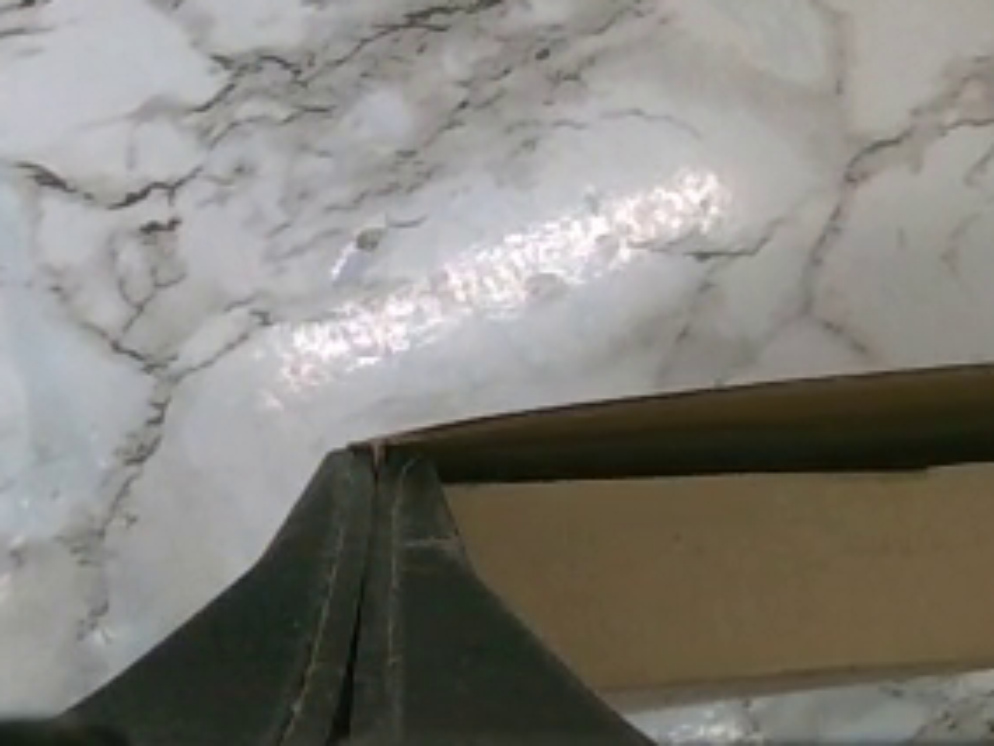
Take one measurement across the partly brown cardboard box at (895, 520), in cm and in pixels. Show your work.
Physical size ≈ 3.6 cm
Edge pixels: (882, 377), (910, 670)
Apparent size = √((910 − 882)² + (670 − 377)²) = 294 px
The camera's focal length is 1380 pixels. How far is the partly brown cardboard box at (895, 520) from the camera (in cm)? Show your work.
Distance = focal length × physical size ÷ apparent size = 1380 × 3.6 ÷ 294 = 16.9 cm
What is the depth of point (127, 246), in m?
0.240
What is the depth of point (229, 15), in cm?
25.2
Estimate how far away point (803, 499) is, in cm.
16.2
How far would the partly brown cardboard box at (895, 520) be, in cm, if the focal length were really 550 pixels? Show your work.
Distance = focal length × physical size ÷ apparent size = 550 × 3.6 ÷ 294 = 6.7 cm
